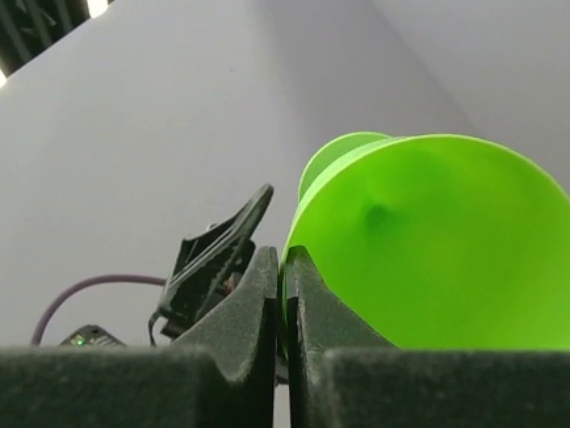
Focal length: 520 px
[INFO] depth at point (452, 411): 3 centimetres
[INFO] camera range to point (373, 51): 93 centimetres
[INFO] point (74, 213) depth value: 83 centimetres
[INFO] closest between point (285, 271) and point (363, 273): Point (285, 271)
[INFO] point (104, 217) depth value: 83 centimetres
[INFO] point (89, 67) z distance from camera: 85 centimetres
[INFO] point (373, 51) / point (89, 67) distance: 50 centimetres
